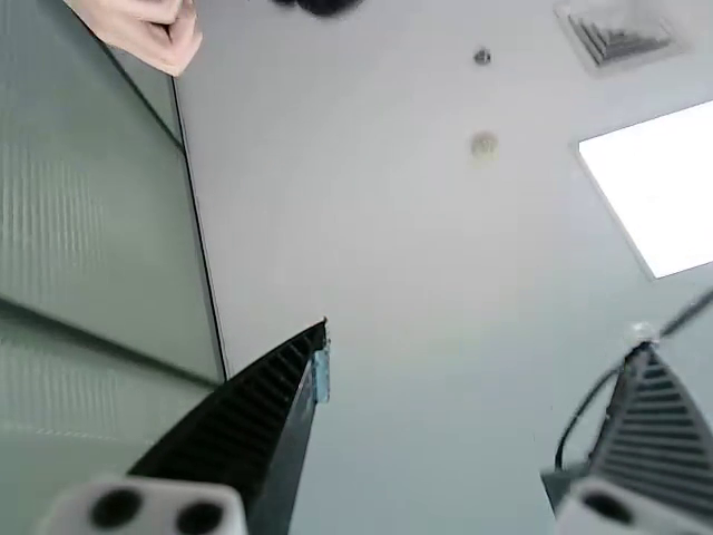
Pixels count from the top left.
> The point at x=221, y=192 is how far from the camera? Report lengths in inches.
65.0
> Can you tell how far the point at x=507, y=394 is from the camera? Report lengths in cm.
134.8
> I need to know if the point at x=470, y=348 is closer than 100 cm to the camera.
No
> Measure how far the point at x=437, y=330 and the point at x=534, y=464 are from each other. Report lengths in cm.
41.5
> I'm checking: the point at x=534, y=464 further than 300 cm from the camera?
No
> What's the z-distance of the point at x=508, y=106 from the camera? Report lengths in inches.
64.0
